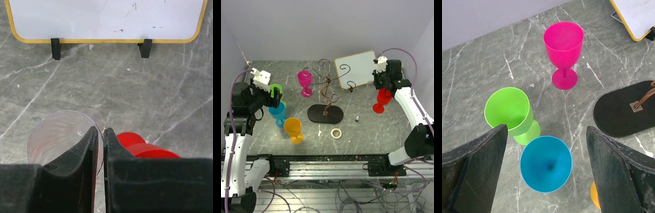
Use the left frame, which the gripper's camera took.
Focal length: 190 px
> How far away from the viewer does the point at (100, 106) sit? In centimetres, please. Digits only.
34
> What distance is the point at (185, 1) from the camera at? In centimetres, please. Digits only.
29
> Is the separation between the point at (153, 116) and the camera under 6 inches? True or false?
false
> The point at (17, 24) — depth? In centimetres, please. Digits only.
29
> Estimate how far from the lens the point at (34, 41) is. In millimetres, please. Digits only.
305
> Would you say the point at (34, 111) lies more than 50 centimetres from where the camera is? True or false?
false
